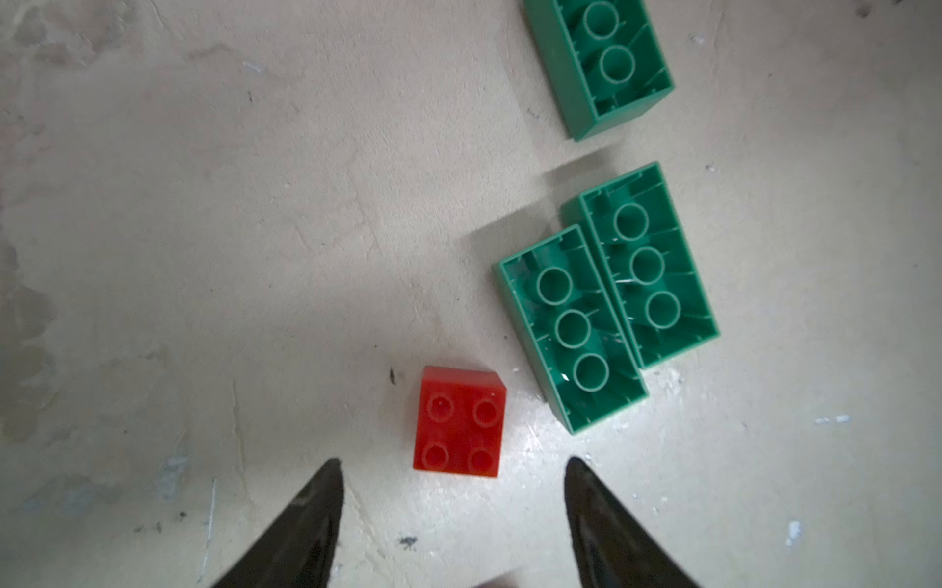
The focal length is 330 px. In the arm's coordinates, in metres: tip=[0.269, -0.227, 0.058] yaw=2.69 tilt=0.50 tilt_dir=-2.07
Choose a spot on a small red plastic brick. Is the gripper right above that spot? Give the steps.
Small red plastic brick: pixel (459, 431)
Where the gripper would land: (447, 437)
Gap right in the image: about 0.004 m
Gap up in the image: about 0.002 m
Image right, in the arm's axes = (cos(yaw), sin(yaw)) = (cos(2.69), sin(2.69)) = (-0.900, 0.436)
Image up, in the arm's axes = (-sin(yaw), cos(yaw)) = (-0.436, -0.900)
Move = gap right * image right + gap up * image up = 0.004 * (-0.900, 0.436) + 0.002 * (-0.436, -0.900) = (-0.004, 0.000) m
Target = tip + move = (0.269, -0.227) + (-0.004, 0.000) = (0.265, -0.227) m
Distance to move = sqrt((-0.004)^2 + 0.000^2) = 0.004 m
Lined up (within 0.02 m)? 0.004 < 0.02, so yes
